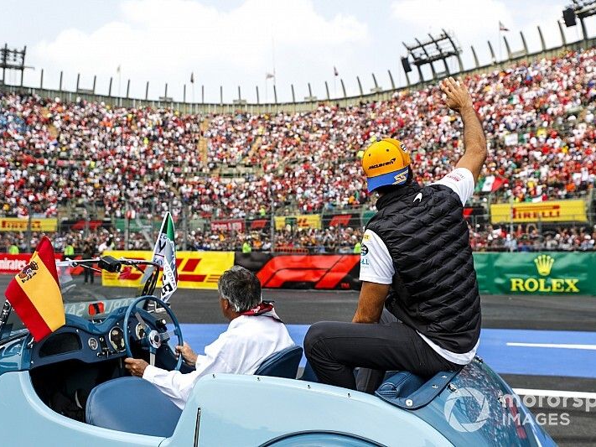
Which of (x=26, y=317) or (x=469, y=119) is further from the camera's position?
(x=469, y=119)

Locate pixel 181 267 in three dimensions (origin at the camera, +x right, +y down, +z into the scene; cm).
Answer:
(-371, 142, 1855)

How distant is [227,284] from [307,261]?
1448 cm

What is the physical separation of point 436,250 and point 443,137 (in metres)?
29.2

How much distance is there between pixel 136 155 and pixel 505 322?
107ft

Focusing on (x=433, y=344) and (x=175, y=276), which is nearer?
(x=433, y=344)

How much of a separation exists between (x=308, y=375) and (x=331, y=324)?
657 mm

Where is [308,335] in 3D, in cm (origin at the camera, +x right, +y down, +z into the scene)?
(5, 54, 277)

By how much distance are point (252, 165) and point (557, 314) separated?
30.5 m

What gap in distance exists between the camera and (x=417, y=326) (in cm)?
271

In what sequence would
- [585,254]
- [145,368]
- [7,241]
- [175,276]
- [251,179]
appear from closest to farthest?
[145,368] < [175,276] < [585,254] < [7,241] < [251,179]

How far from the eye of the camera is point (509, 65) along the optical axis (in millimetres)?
34735

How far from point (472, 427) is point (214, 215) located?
18.2 m

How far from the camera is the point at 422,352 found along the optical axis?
2.66 m

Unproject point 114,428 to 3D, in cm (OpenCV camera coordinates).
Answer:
(-91, 102, 290)

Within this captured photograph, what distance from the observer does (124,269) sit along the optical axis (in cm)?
418

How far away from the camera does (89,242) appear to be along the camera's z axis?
2087 centimetres

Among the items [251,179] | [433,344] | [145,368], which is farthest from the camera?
[251,179]

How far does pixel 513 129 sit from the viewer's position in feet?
91.1

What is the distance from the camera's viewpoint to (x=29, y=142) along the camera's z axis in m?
37.0

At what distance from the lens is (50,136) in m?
38.7

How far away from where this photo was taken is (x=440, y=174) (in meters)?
27.5

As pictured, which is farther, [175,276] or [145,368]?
[175,276]
